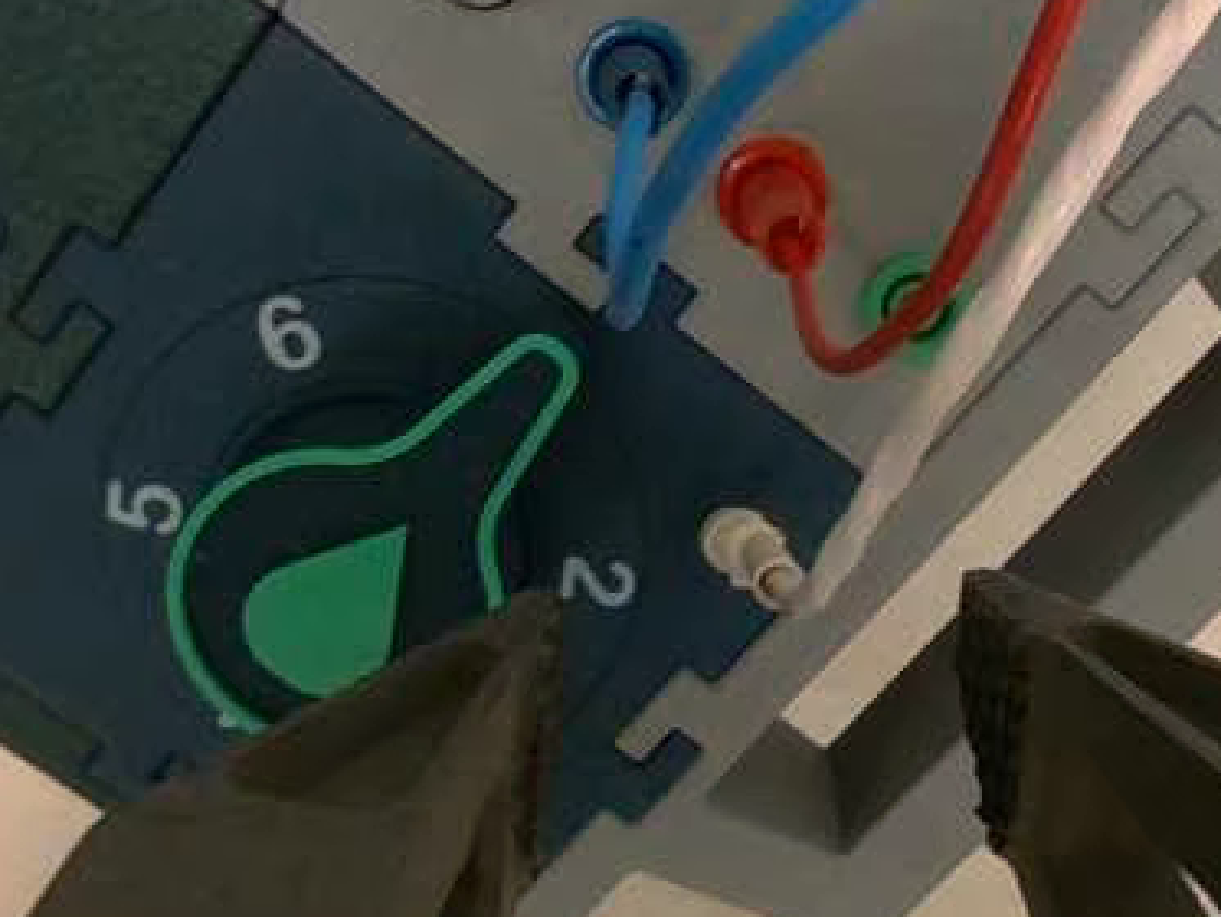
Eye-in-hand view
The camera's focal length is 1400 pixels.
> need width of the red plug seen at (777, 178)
About 1.4 centimeters.
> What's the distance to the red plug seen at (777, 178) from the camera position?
About 16.9 centimeters.
